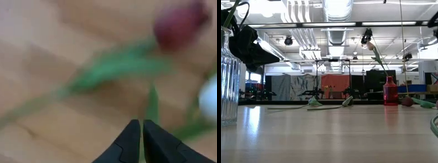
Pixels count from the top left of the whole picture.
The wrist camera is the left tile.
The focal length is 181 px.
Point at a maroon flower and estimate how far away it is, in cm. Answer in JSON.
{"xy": [180, 25], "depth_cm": 15.1}
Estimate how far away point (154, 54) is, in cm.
16.3
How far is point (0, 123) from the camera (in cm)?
20.6
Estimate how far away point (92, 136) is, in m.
0.190
